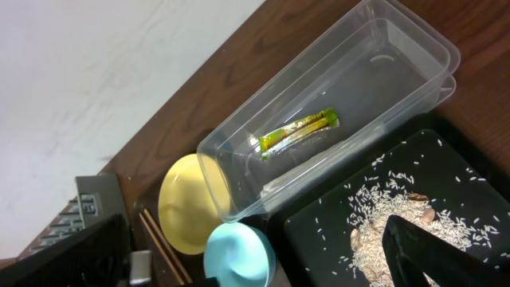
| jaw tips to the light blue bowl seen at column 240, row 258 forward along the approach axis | 237 millimeters |
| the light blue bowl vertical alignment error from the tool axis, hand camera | Down 281 millimeters |
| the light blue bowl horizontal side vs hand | Left |
